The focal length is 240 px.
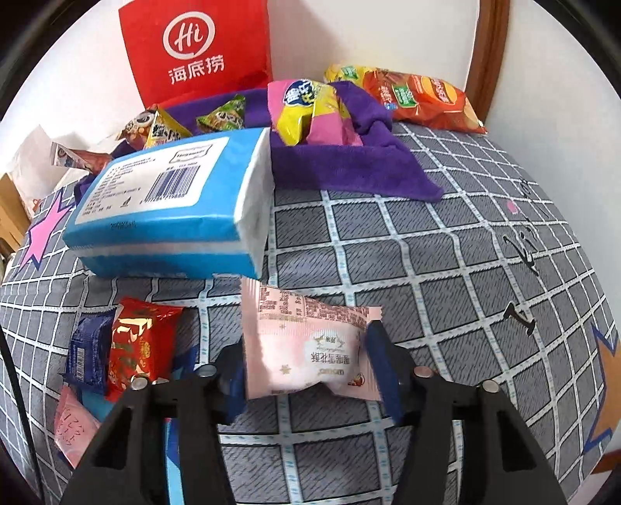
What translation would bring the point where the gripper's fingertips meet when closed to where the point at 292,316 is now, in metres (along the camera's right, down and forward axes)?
(-0.010, -0.015, -0.031)

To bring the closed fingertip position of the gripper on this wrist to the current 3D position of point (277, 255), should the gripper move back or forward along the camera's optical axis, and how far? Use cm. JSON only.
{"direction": "forward", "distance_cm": 2.1}

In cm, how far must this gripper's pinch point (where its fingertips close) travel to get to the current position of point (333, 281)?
2.9

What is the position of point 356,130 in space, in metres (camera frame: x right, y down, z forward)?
(0.044, -0.142, 0.223)

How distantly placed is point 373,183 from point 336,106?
0.269 feet

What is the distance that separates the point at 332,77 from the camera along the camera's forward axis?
316 millimetres

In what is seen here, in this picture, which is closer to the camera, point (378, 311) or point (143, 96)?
point (378, 311)

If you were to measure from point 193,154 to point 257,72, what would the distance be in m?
0.264

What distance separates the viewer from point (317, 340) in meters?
0.098

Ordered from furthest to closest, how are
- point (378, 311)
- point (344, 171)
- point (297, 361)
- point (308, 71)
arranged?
1. point (308, 71)
2. point (344, 171)
3. point (378, 311)
4. point (297, 361)

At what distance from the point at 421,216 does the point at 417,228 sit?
0.049 feet

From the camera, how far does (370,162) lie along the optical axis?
0.165 meters

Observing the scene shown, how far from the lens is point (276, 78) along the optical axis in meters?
0.361

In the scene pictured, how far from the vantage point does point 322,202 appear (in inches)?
6.91

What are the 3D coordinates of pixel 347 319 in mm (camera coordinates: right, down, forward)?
(15, 26, 109)

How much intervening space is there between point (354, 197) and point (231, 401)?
0.528ft

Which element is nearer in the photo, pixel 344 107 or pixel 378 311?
pixel 378 311

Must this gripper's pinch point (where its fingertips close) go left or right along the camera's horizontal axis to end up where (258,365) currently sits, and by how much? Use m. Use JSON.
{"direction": "left", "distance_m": 0.023}

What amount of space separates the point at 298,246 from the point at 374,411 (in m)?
0.108

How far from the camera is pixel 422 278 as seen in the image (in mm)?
138

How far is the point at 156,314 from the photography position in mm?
107

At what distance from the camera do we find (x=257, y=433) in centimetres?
8.8

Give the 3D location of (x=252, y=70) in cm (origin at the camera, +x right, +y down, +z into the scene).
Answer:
(-9.3, -28.7, 26.0)

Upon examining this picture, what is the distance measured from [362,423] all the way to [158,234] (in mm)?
133

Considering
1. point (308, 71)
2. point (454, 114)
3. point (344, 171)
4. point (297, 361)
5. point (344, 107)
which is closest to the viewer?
point (297, 361)

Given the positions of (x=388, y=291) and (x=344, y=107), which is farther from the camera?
(x=344, y=107)

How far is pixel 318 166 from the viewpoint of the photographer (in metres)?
0.169
